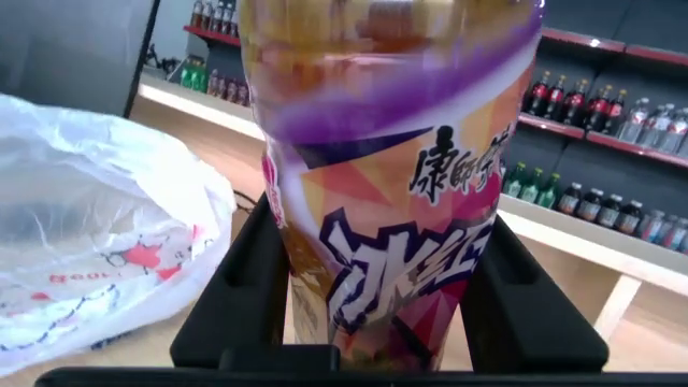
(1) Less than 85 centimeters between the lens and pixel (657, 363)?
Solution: Yes.
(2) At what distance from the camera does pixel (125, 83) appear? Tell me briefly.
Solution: 56.4 centimeters, roughly.
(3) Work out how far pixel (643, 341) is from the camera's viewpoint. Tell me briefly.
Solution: It's 43.3 centimeters away.
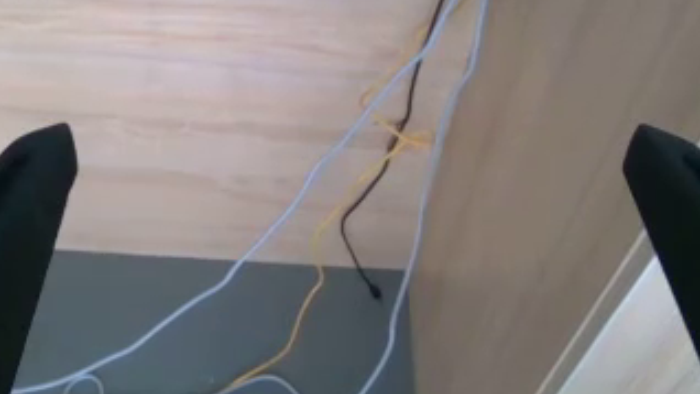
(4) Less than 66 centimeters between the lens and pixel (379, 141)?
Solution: No.
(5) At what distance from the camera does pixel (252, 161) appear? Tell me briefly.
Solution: 115.1 centimeters, roughly.
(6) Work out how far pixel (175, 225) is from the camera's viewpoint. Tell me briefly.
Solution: It's 126.8 centimeters away.
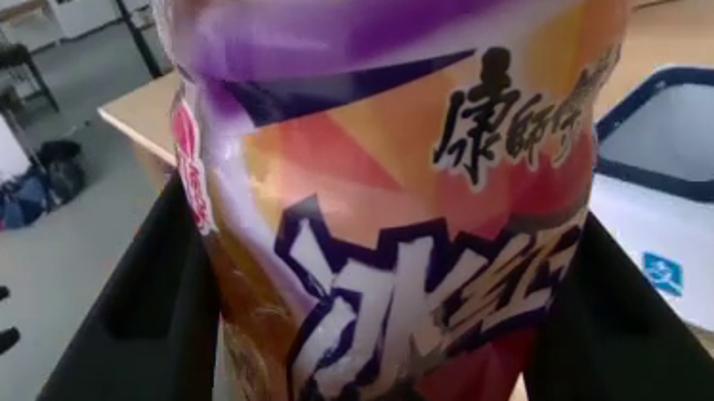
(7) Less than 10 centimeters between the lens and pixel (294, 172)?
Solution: Yes.
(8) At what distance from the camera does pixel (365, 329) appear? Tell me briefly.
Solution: 8.1 centimeters, roughly.
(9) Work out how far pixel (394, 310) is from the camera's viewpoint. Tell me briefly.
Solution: It's 7.9 centimeters away.
